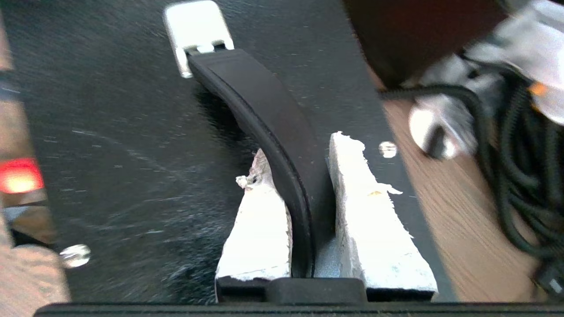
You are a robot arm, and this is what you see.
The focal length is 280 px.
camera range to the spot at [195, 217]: 0.13 m
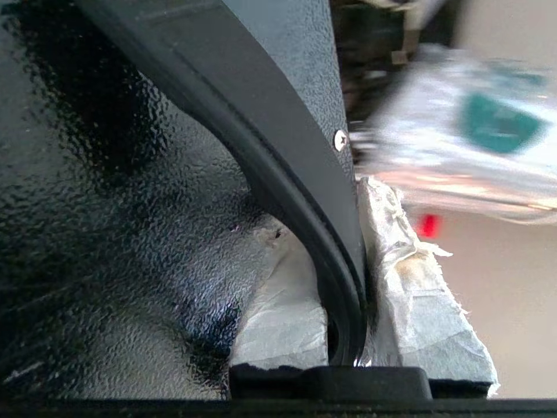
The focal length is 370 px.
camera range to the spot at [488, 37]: 0.57 m
